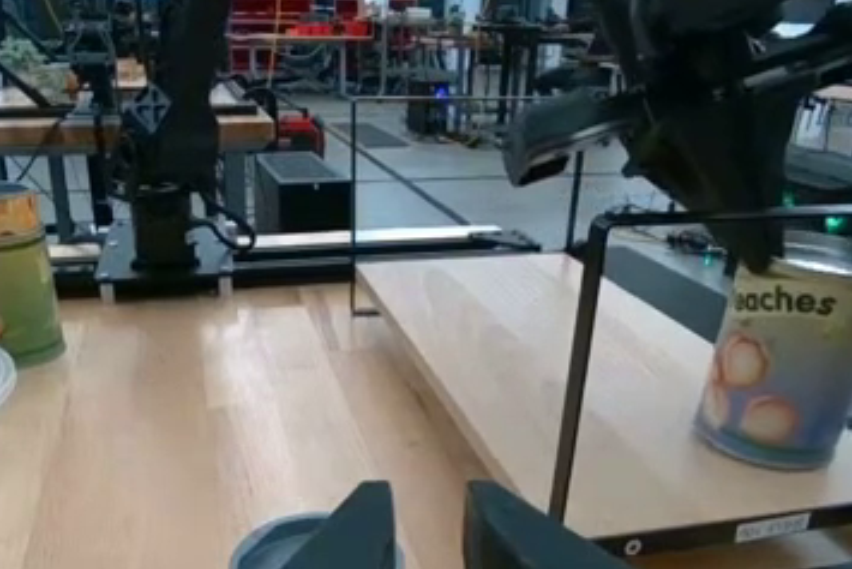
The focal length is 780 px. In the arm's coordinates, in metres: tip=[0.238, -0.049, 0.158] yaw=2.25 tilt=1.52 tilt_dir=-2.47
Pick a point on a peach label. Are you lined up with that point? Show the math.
Peach label: at (790, 354)
Going straight down, the gripper lands: below the picture
Offset right in the picture ≈ 0.184 m
Offset up in the picture ≈ 0.233 m
Picture right, in the arm's axes = (cos(yaw), sin(yaw)) = (cos(2.25), sin(2.25)) = (-0.628, 0.778)
Picture up, in the arm's axes = (-sin(yaw), cos(yaw)) = (-0.778, -0.628)
Move = offset right × picture right + offset up × picture up = 0.184 × (-0.628, 0.778) + 0.233 × (-0.778, -0.628) = (-0.297, -0.003) m
New position = tip + move = (0.238, -0.049) + (-0.297, -0.003) = (-0.059, -0.052) m
Length of the move = √((-0.297)² + (-0.003)²) = 0.297 m
Lined up (within 0.02 m)? 0.297 ≥ 0.02, so no
